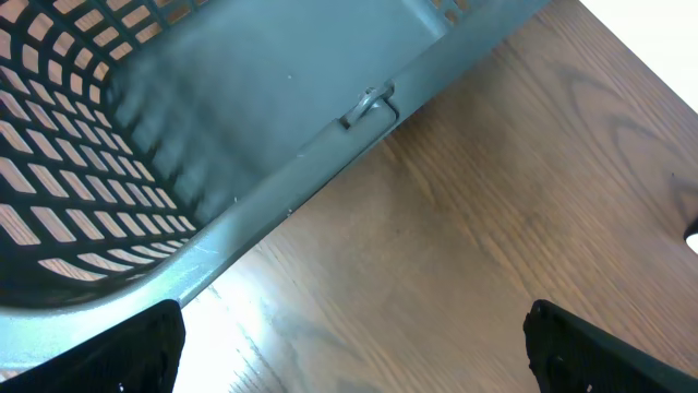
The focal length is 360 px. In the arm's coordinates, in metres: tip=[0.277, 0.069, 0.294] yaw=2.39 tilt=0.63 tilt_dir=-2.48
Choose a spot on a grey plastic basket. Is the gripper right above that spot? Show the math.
Grey plastic basket: pixel (176, 138)
Where the gripper would land: (318, 272)
Offset right in the picture ≈ -0.159 m
Offset up in the picture ≈ 0.142 m
Picture right, in the arm's axes = (cos(yaw), sin(yaw)) = (cos(2.39), sin(2.39)) = (-0.731, 0.683)
Picture up, in the arm's axes = (-sin(yaw), cos(yaw)) = (-0.683, -0.731)
Move = offset right × picture right + offset up × picture up = -0.159 × (-0.731, 0.683) + 0.142 × (-0.683, -0.731) = (0.019, -0.212) m
New position = tip + move = (0.277, 0.069) + (0.019, -0.212) = (0.296, -0.143) m
Length of the move = √(0.019² + (-0.212)²) = 0.213 m
Lined up (within 0.02 m)? 0.213 ≥ 0.02, so no
